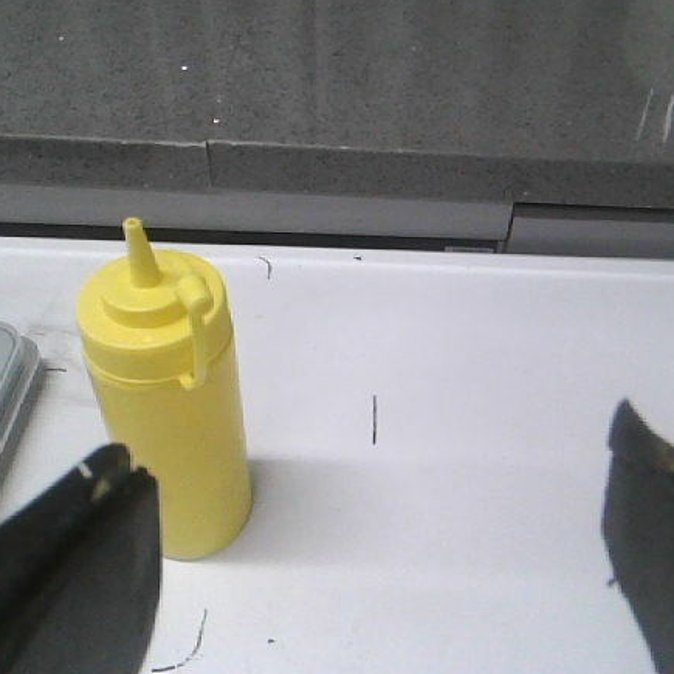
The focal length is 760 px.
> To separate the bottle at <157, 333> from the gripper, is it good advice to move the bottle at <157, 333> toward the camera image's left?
yes
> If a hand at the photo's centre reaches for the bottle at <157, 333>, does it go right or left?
left
